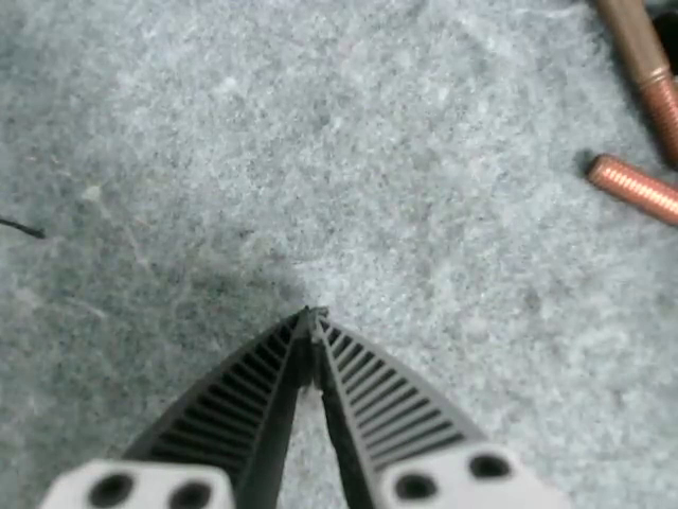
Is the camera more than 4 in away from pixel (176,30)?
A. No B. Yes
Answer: B
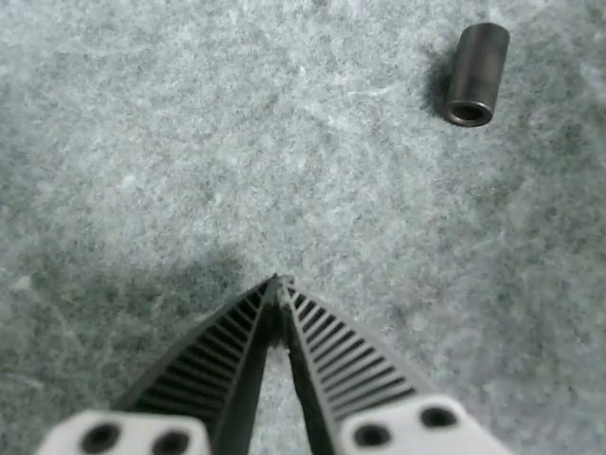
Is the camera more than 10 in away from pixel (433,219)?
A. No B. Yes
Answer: A
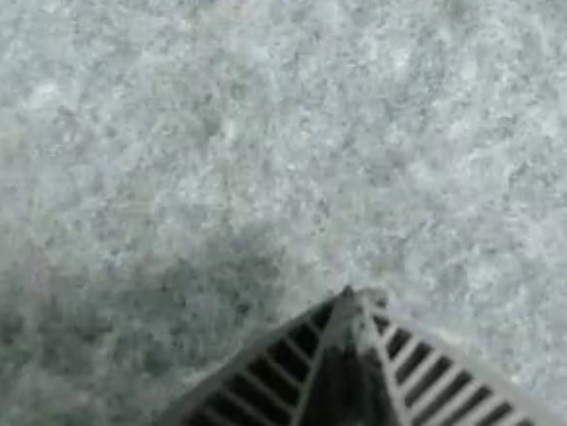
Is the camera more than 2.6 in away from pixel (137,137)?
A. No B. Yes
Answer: B
